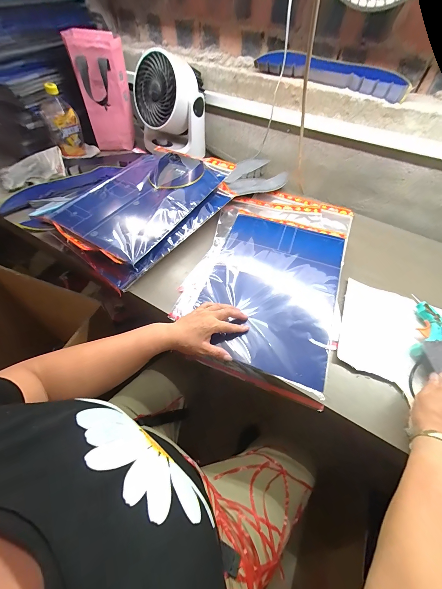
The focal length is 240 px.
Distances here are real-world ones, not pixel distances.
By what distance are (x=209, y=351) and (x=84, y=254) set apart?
16.14 inches

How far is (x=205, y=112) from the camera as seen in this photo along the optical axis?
84.1 centimetres

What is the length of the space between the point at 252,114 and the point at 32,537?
1.050m

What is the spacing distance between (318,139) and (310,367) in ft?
2.353

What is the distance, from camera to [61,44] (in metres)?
0.767

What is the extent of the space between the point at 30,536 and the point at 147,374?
56.0 centimetres

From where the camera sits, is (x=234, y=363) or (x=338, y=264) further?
(x=338, y=264)

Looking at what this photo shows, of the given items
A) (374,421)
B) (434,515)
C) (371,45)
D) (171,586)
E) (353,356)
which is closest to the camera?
(171,586)

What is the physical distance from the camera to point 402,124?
25.62 inches

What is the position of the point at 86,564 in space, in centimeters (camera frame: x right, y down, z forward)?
(-8.2, 16.4, 14.6)

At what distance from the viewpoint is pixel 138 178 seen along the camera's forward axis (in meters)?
0.713

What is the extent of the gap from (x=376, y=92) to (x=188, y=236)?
64.6 centimetres

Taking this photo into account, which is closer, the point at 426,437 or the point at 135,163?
the point at 426,437

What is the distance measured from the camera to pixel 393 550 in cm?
24.4

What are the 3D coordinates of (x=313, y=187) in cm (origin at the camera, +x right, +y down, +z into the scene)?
(34.4, -39.8, 89.5)

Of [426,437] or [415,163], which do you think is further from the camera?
[415,163]

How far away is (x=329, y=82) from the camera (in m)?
0.682

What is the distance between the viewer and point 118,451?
0.231 meters

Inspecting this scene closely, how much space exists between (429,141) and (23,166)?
1185 millimetres

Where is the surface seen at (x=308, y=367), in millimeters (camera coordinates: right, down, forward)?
(161, 134, 442)

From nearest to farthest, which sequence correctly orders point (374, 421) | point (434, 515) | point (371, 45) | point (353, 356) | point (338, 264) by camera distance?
1. point (434, 515)
2. point (374, 421)
3. point (353, 356)
4. point (338, 264)
5. point (371, 45)

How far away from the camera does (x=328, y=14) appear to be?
660 millimetres

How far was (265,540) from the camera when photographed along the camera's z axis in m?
0.433
